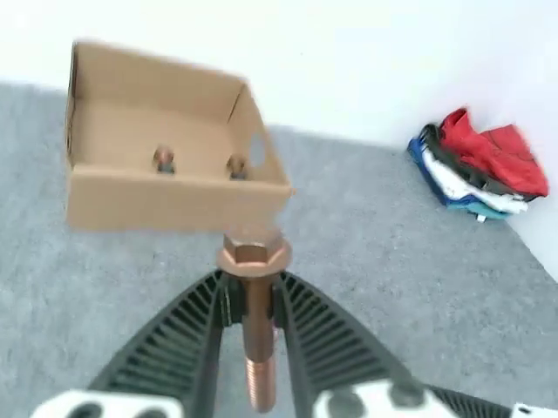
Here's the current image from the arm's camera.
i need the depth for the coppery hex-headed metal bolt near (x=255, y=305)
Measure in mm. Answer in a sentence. The estimated depth of the coppery hex-headed metal bolt near (x=255, y=305) from the camera is 119 millimetres.
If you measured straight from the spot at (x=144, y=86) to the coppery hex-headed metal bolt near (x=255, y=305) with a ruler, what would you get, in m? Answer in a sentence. Going straight from the spot at (x=144, y=86) to the coppery hex-headed metal bolt near (x=255, y=305) covers 0.397 metres.
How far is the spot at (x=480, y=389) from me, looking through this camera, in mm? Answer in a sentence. The spot at (x=480, y=389) has a depth from the camera of 402 millimetres.
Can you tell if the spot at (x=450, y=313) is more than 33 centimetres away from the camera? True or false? True
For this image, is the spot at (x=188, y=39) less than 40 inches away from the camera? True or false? True
